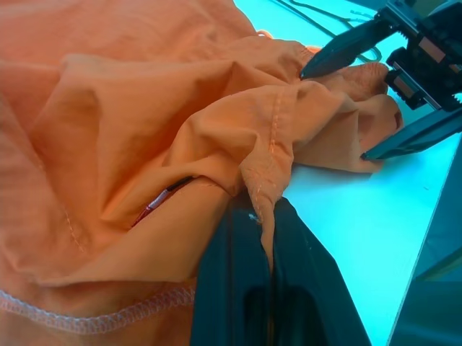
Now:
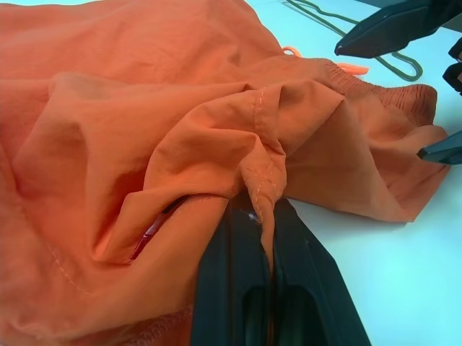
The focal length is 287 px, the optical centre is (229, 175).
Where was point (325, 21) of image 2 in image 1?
[297, 10]
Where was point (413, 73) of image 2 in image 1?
[374, 58]
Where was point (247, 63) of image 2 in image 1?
[224, 40]
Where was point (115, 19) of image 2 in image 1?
out of view
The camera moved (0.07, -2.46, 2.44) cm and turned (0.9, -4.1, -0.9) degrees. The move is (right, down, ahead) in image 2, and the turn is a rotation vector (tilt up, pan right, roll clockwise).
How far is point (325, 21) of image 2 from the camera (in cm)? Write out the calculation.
Same point in image 1: (297, 10)
Lens distortion: small
With the camera's turn undone = (297, 10) rotated by (-0.9, 4.1, 0.9) degrees = (321, 14)
Parallax in y = 14 - 21 = -7 px, too small to triangulate
Depth ≈ 41.6 cm
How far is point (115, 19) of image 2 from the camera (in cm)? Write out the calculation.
Same point in image 1: out of view, so can't triangulate
Depth ≈ 18.4 cm
